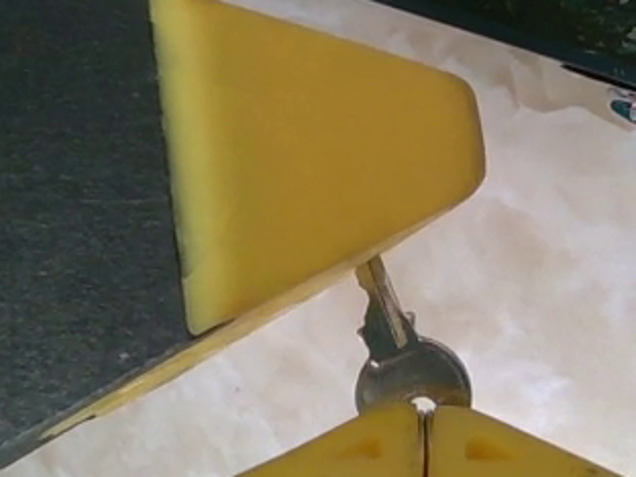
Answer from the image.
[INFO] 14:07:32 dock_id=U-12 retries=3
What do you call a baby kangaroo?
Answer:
A joey
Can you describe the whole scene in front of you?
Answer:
A key with a round head is just beyond two yellow gripper tips at the bottom of the view. A large object with a dark grey, grainy part and a smooth yellow end fills much of the left side. The surface behind them is pale and mottled, and there is something dark in the top right corner.
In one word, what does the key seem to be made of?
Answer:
Metal
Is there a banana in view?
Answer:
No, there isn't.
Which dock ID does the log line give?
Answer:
The dock ID is U-12.
Can you tell how far the key at (x=408, y=372) is from the camera?
Answer:
about 10.7cm
Which has more distance from the camera: point (x=498, y=188) or point (x=567, y=58)?
Answer:
point (x=498, y=188)
hey which is further back, point (x=518, y=206) or point (x=64, y=155)
Answer:
point (x=518, y=206)
Work out how far point (x=624, y=339) is from the camera's viewpoint.
Answer:
about 21.4cm
